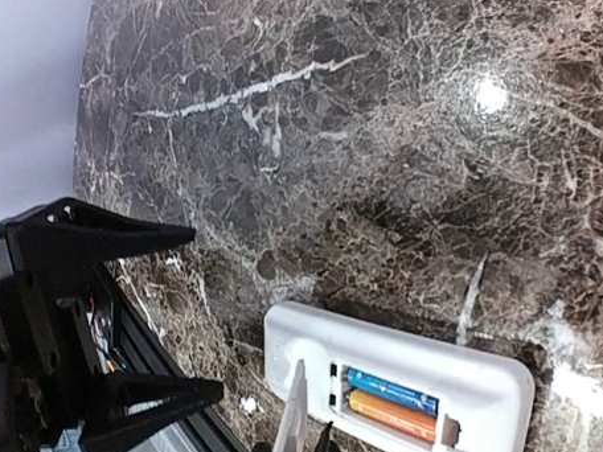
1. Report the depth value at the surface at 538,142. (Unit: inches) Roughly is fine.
About 5 inches from the camera.
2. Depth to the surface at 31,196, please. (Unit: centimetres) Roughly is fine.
That's 61 centimetres.
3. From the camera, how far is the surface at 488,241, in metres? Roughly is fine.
Close to 0.14 metres.
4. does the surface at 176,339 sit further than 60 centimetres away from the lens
Nope.
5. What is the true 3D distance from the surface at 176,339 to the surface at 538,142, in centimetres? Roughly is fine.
About 30 centimetres apart.
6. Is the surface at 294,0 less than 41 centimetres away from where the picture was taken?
Yep.
